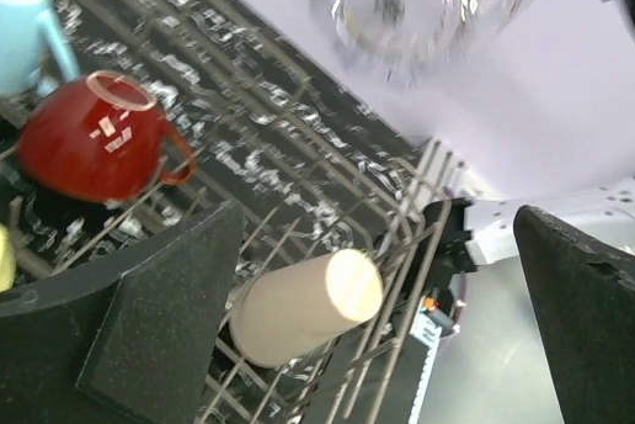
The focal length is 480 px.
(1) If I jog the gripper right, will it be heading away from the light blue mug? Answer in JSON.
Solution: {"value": true}
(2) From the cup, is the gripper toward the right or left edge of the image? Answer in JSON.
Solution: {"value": "right"}
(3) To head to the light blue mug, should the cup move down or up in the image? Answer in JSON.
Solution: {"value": "up"}
